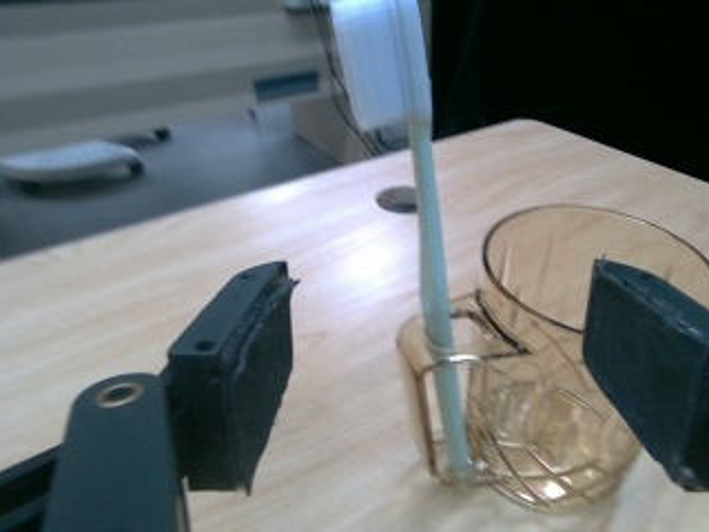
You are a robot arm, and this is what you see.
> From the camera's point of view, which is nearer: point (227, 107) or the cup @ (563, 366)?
the cup @ (563, 366)
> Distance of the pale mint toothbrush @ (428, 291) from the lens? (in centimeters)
about 13.7 cm
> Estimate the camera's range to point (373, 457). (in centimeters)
about 21.3 cm
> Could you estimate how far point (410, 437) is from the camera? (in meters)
about 0.220 m
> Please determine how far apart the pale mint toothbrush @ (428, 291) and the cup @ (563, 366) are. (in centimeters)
about 4.8 cm
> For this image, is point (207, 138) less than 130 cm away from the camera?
no
